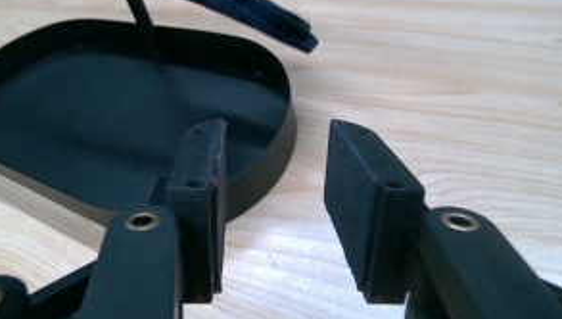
How far away does the spot at pixel (493, 141) sit from the point where this was shot (mm)? Answer: 241 millimeters
Where along the depth axis is the spot at pixel (70, 262), counting from the camera (mm)? Answer: 229 millimeters
What's the range from the camera to the spot at pixel (493, 85) (mm)? Answer: 268 millimeters
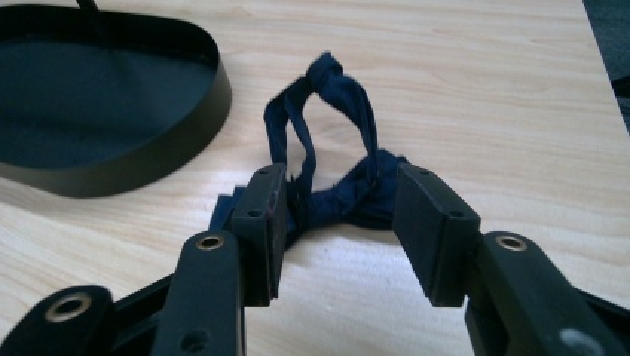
How far away does the spot at pixel (195, 257) sit from the point where this was shot (mm)? Answer: 65 millimeters
Where along the depth axis is the spot at pixel (324, 275), counting from the camera (mm)? Answer: 157 millimeters
What's the range from the camera to the spot at pixel (184, 330) (mm)? Answer: 49 millimeters
